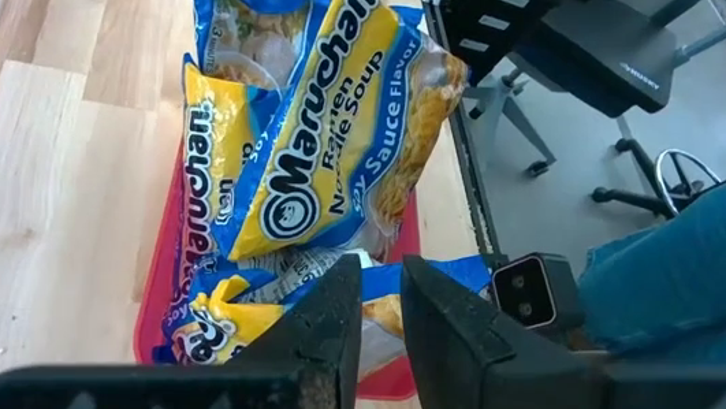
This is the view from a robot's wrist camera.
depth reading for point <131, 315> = 22.0cm
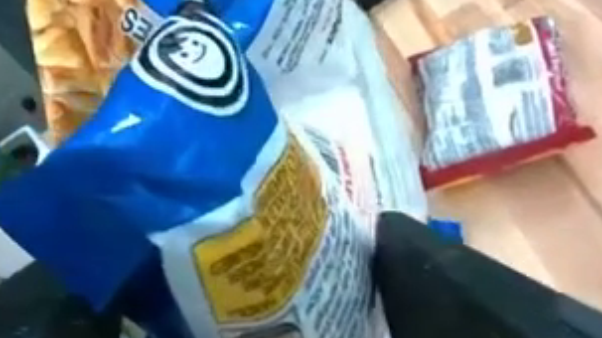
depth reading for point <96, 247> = 7.7cm
